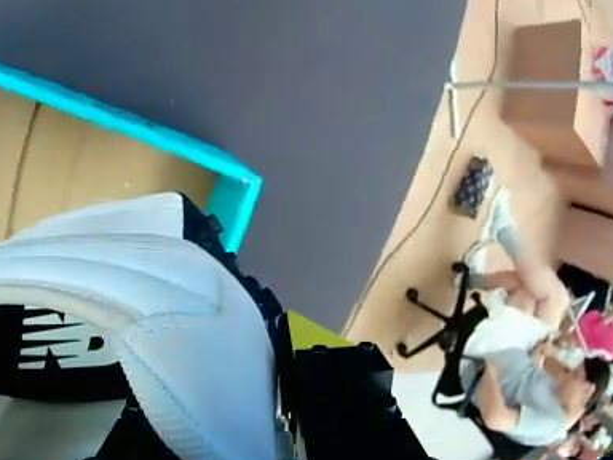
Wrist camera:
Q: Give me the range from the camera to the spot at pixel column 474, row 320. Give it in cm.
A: I'd say 127 centimetres.
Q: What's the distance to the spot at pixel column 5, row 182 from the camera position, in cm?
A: About 25 centimetres from the camera.
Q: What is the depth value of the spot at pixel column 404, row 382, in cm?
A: I'd say 185 centimetres.
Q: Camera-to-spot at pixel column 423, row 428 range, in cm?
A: 222 centimetres.
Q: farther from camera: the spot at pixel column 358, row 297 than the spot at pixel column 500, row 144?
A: Nope
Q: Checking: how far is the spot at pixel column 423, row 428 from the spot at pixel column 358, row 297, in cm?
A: Somewhere around 246 centimetres.
